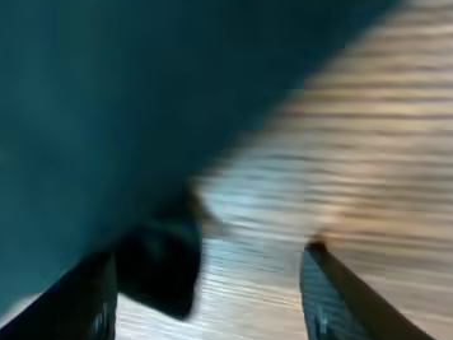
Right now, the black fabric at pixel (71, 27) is 6.0 cm from the gripper tips.
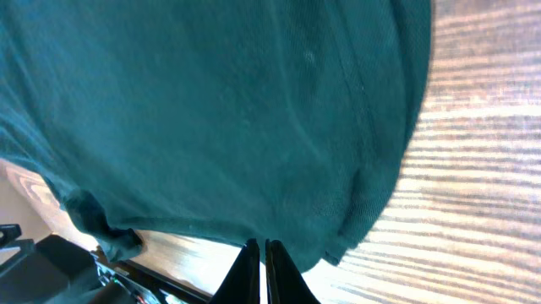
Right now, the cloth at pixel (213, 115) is 9.1 cm from the gripper tips.
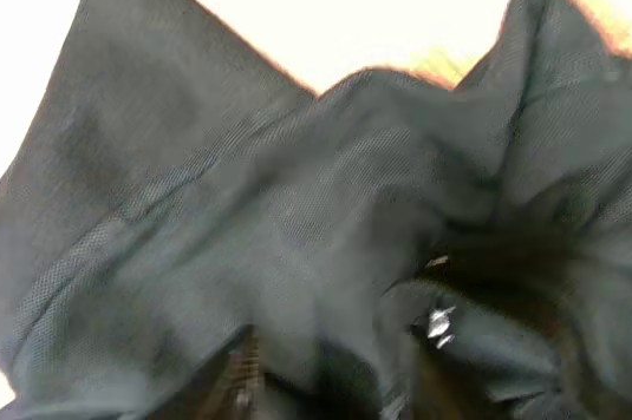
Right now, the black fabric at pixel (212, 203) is 5.8 cm from the gripper tips.
